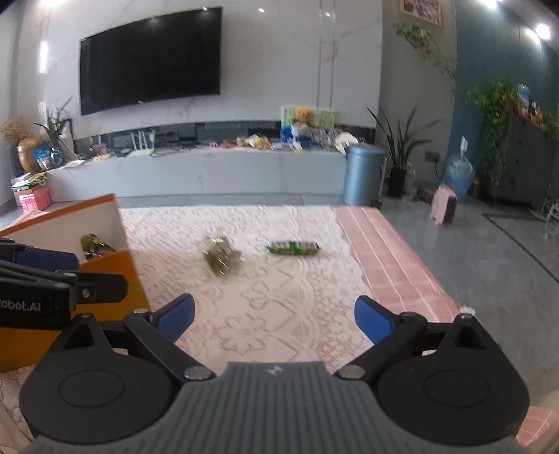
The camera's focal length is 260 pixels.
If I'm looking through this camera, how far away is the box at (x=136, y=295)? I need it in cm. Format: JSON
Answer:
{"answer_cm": 27.2}
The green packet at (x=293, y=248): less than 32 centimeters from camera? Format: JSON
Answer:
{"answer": false}
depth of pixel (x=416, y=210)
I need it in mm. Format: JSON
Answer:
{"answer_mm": 1719}
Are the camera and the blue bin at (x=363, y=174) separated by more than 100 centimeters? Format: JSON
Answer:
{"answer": true}
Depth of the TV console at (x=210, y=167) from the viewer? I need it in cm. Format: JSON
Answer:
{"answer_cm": 173.3}
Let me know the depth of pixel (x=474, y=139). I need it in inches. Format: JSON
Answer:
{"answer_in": 73.2}
